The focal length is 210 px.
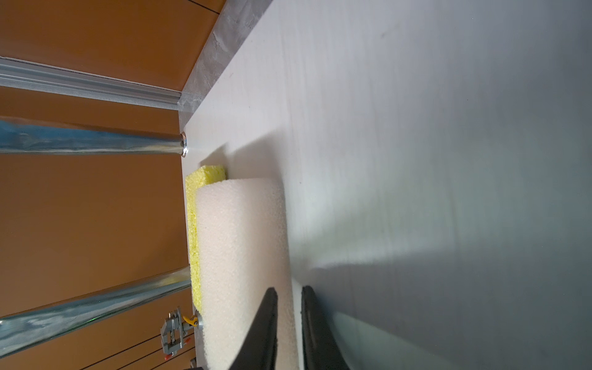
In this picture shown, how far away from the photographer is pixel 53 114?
19.11 inches

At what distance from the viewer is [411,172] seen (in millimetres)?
62

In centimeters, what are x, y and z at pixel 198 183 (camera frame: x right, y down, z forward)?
(-7.3, 0.2, 16.7)

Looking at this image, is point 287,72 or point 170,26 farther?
point 170,26

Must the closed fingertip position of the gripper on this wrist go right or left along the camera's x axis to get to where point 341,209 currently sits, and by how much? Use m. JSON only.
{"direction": "right", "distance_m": 0.020}

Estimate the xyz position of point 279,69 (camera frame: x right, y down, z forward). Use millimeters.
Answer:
(-6, -56, 112)

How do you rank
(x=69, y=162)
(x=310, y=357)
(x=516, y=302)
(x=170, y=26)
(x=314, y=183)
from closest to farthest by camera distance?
(x=516, y=302)
(x=310, y=357)
(x=314, y=183)
(x=170, y=26)
(x=69, y=162)

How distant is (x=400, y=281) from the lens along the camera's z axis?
0.215 ft

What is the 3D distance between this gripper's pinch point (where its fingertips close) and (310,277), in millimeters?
12

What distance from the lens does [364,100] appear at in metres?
0.073

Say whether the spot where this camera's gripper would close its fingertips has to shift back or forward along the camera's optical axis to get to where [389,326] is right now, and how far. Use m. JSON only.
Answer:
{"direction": "back", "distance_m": 0.027}

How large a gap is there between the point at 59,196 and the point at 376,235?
684 mm

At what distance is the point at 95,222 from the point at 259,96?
605 millimetres

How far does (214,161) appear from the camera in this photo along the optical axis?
0.636 feet

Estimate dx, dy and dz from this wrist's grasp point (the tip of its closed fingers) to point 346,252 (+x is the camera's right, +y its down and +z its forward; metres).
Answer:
(0.021, -0.025, -0.015)

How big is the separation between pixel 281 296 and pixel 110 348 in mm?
686

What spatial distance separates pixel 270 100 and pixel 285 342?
0.389 feet

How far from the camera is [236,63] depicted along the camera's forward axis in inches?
6.04

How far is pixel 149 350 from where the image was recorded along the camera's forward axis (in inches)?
22.01

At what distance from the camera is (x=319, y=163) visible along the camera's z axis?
90mm

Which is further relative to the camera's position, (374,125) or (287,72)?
(287,72)

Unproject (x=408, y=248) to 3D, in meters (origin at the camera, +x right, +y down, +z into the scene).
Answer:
(0.036, 0.019, 0.063)

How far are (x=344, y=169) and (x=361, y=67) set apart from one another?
3.4 cm

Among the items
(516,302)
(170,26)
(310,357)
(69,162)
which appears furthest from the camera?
(69,162)

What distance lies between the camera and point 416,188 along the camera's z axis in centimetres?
6.1

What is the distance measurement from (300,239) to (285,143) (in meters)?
0.046
